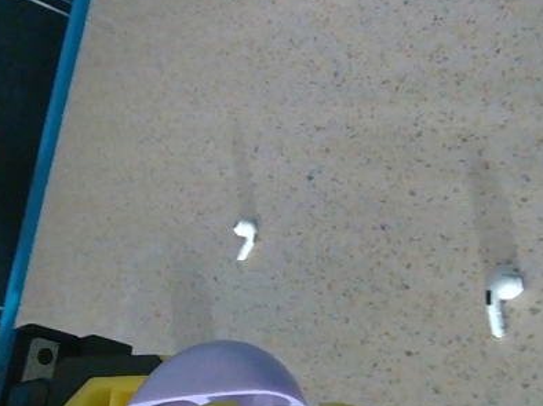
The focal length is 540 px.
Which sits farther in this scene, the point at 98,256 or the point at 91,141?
the point at 91,141

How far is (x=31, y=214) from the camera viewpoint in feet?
2.500

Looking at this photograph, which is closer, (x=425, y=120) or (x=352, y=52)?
(x=425, y=120)

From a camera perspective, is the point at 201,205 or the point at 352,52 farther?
the point at 201,205

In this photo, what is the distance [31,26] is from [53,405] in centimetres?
71.8

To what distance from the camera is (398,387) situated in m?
0.292

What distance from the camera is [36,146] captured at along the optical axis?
2.532ft

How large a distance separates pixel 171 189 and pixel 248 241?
126 millimetres

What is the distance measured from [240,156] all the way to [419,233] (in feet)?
0.575

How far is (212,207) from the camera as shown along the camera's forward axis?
0.442m

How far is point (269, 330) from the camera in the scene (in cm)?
36.9

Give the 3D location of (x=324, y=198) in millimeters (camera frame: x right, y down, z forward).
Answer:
(35, -2, 359)

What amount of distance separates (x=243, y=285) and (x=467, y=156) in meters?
0.187

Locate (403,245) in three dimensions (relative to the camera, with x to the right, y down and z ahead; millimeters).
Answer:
(76, 25, 309)

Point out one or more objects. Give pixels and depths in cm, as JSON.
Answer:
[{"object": "speckled table", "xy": [408, 59], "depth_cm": 33.4}]

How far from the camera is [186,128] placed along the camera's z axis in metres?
0.493

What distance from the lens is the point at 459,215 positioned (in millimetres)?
288

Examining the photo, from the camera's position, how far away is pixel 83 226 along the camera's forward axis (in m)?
0.605
